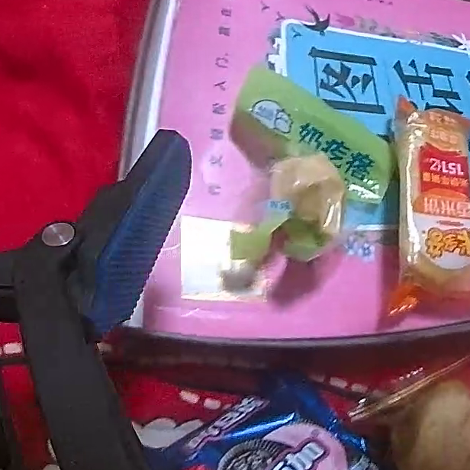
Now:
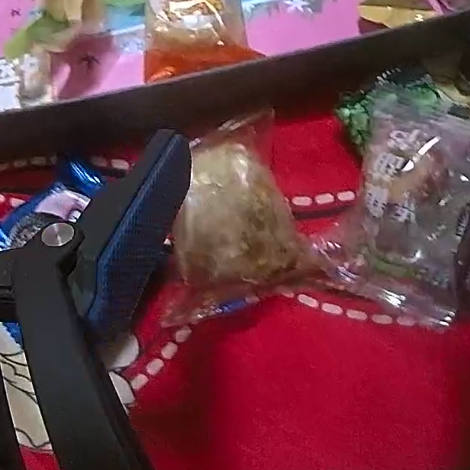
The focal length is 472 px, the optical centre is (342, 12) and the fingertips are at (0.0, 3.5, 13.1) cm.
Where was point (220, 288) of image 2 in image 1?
out of view
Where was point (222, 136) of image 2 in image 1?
[448, 375]
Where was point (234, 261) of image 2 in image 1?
out of view
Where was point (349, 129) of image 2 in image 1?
out of view
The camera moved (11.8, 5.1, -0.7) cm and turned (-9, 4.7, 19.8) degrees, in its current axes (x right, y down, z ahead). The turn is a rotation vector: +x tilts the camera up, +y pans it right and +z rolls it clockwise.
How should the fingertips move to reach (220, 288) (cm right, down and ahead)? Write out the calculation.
Same point in image 1: out of view, so can't triangulate
Estimated depth ≈ 13.3 cm
Right of the camera ≈ -4.0 cm
Down from the camera ≈ 9.1 cm
From the fingertips = (right, down, depth) - fingertips = (-4.0, 9.1, 13.3) - (0.0, 3.5, 13.1) = (-4.0, 5.6, 0.2) cm
If I closed now, would that point be between the fingertips? no
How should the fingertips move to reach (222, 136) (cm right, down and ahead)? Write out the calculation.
Same point in image 1: (448, 375)
Lens distortion: too large to triangulate
Estimated depth ≈ 17.4 cm
Right of the camera ≈ -4.7 cm
Down from the camera ≈ 4.8 cm
From the fingertips = (right, down, depth) - fingertips = (-4.7, 4.8, 17.4) - (0.0, 3.5, 13.1) = (-4.7, 1.3, 4.3) cm
If I closed now, would that point be between the fingertips? no
